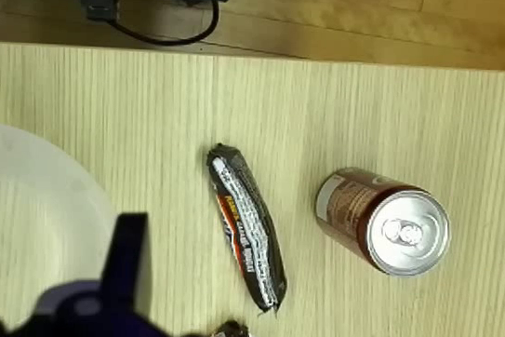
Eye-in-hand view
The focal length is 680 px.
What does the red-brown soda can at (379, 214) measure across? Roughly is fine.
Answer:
The red-brown soda can at (379, 214): about 51 millimetres.
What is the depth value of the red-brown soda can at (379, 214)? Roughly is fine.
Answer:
Close to 409 millimetres.
